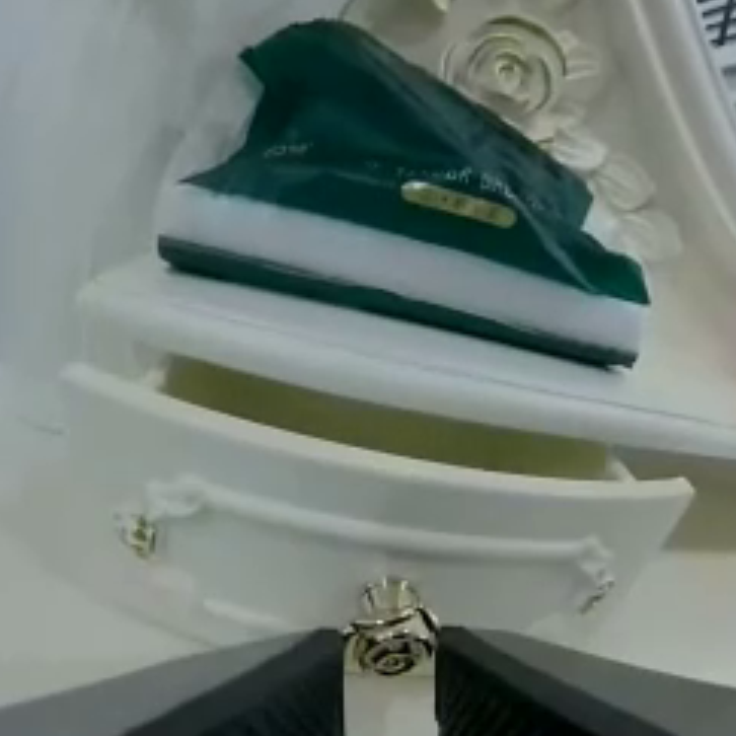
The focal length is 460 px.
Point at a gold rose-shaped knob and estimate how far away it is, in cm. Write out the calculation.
Position in the image: (396, 634)
Edges: (351, 626), (436, 626)
Span in pixels = 436 - 351 = 85 px
True span ≈ 2.1 cm
Distance from the camera = focal length × true span / span in pixels = 460 × 2.1 / 85 = 11.4 cm
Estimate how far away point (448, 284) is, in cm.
12.9
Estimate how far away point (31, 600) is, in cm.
13.0
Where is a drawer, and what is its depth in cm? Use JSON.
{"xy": [220, 527], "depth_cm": 10.4}
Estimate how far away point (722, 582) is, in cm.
21.9
